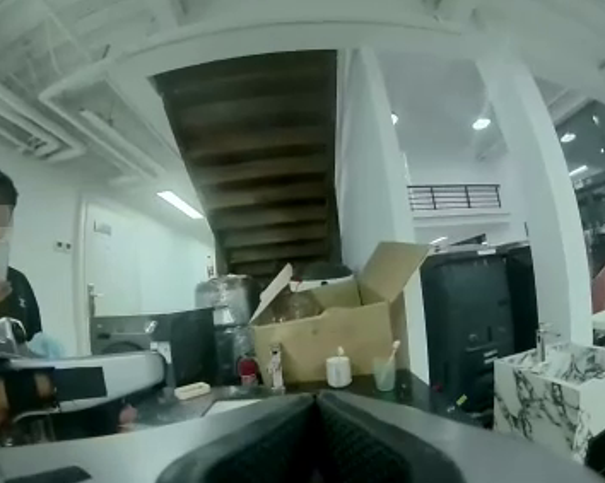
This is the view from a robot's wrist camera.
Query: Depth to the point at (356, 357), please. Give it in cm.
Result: 89.8
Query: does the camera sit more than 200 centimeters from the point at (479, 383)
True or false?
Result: false
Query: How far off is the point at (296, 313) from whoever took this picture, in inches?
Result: 47.9
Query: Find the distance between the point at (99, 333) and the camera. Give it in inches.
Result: 46.7
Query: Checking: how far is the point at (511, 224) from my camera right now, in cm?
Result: 554.0
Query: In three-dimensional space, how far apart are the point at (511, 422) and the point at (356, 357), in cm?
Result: 74.0
